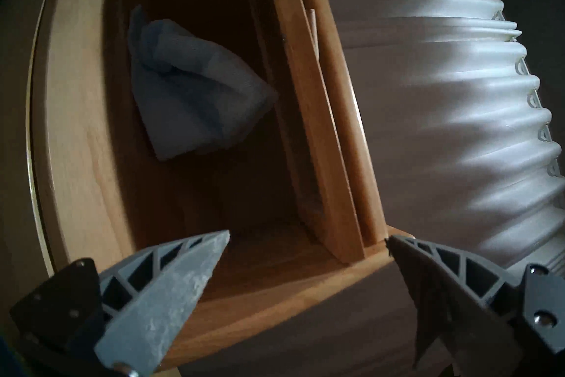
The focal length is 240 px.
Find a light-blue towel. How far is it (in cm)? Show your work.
Position in the image: (199, 96)
Edges: (128, 44), (237, 143)
Size in pixels = √((237 − 128)² + (143 − 44)²) = 147 px
Real size ≈ 15.7 cm
Depth = focal length × real size ÷ size in pixels = 240 × 15.7 ÷ 147 = 25.6 cm
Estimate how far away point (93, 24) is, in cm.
15.3
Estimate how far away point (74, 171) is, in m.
0.122
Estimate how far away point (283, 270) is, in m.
0.196
